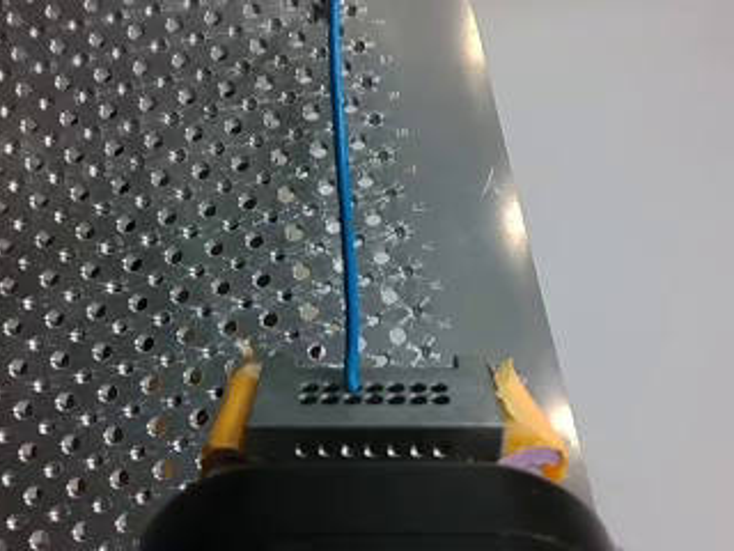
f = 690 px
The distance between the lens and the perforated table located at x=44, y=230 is 339 millimeters.
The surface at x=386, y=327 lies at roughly 330 millimeters from the camera.
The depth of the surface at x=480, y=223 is 341 millimeters.
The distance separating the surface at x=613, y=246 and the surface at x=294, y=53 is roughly 189 millimeters.
